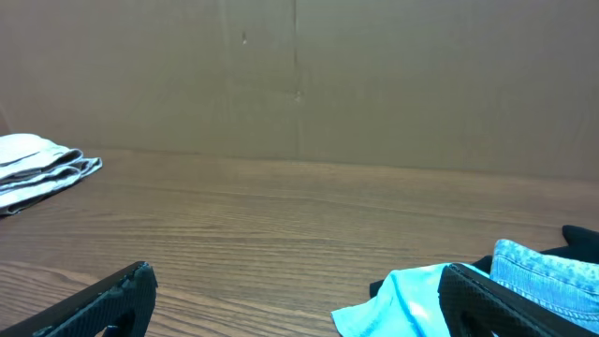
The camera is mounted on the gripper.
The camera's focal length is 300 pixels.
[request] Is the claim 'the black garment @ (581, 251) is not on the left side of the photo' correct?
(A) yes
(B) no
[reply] A
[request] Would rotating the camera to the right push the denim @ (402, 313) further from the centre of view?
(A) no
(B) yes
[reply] A
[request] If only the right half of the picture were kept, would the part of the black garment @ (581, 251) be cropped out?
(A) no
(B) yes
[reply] A
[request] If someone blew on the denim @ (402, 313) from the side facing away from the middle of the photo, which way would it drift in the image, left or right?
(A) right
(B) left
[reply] B
